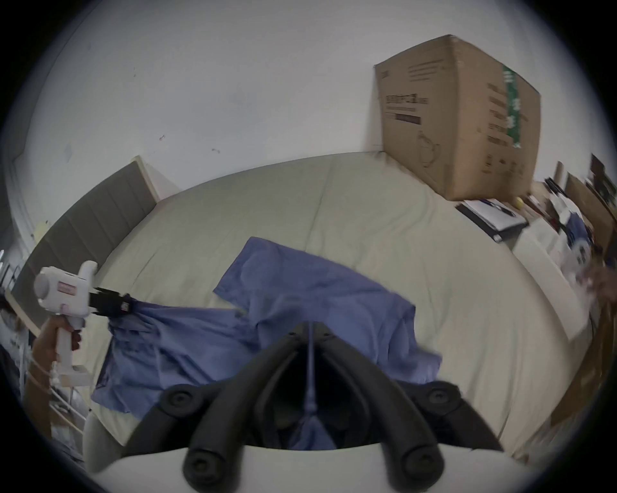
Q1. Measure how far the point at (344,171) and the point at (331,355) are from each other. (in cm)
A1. 70.4 cm

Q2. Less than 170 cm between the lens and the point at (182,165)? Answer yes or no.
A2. yes

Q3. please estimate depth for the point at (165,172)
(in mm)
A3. 908 mm

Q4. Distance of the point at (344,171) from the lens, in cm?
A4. 67.1 cm

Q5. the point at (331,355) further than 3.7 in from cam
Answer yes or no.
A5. no

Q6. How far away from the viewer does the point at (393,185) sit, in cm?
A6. 52.5 cm

